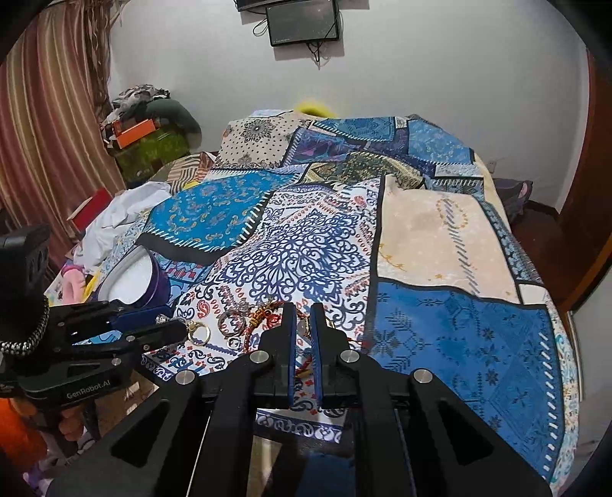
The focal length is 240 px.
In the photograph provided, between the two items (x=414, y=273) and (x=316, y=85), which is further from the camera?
(x=316, y=85)

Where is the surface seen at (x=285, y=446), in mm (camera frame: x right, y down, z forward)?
(-6, 98, 91)

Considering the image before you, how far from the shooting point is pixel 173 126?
138.4cm

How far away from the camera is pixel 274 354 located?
84 millimetres

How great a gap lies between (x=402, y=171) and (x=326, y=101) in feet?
3.62

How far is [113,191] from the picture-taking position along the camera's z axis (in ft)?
4.55

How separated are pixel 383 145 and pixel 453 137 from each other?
0.828ft

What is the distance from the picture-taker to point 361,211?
0.25 meters

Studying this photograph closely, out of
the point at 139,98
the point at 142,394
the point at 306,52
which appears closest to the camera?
the point at 142,394

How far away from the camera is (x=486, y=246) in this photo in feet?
0.71

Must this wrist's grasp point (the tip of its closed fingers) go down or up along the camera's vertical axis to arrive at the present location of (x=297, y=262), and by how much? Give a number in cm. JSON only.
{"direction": "up", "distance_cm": 2.8}

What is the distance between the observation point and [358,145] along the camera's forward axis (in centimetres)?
62.5

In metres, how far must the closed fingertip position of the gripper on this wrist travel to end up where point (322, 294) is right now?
0.05

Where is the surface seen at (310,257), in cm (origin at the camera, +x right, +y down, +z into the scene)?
(1.1, 0.4, 20.6)

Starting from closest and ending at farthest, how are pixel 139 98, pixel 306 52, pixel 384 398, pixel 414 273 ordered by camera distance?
pixel 384 398, pixel 414 273, pixel 306 52, pixel 139 98

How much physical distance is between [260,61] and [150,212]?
52.71 inches

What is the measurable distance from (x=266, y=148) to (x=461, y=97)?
1.28 metres

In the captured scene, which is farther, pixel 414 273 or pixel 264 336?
pixel 414 273

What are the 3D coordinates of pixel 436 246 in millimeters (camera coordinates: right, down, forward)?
(153, -8, 229)

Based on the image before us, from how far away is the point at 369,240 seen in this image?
0.23m

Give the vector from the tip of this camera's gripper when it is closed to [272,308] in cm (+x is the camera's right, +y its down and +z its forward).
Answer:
(-2.0, 0.6, 4.7)

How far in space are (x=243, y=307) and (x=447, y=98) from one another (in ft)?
5.10

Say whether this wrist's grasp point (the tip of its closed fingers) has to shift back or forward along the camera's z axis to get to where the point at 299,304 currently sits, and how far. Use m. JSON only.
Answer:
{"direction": "forward", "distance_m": 0.045}

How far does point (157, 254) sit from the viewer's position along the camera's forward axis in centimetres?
29.9

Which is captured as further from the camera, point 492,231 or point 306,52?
point 306,52

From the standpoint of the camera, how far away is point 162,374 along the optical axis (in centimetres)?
13.5

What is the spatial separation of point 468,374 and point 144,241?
16.76 inches
